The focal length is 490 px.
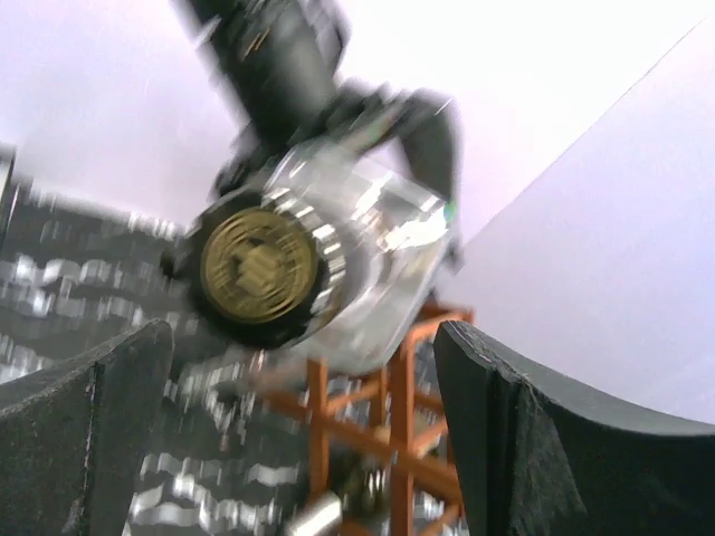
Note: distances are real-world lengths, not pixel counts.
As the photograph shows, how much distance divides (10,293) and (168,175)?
0.24 meters

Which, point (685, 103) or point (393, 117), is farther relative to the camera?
point (685, 103)

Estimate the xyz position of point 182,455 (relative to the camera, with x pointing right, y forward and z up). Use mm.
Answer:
(-180, 484, -192)

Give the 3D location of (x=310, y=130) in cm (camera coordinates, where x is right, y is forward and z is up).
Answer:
(-2.4, 24.5, 7.0)

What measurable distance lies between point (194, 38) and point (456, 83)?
0.34 metres

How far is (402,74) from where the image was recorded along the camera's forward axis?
0.63 metres

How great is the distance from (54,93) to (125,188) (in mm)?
146

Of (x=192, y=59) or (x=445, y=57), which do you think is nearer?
(x=192, y=59)

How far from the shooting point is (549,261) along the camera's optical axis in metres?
0.82

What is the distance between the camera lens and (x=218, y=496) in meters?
0.48

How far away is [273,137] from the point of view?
0.24m

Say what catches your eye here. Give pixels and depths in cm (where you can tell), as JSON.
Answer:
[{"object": "rack", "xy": [397, 430], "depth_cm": 42.4}, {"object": "gold-topped dark cap", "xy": [257, 264]}]

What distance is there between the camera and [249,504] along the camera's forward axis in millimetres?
491

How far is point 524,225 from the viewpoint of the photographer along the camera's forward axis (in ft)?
2.85

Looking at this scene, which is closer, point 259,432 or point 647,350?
point 259,432

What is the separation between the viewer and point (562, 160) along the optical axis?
33.05 inches

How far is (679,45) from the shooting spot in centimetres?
72.4

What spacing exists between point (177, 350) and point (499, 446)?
52.7cm
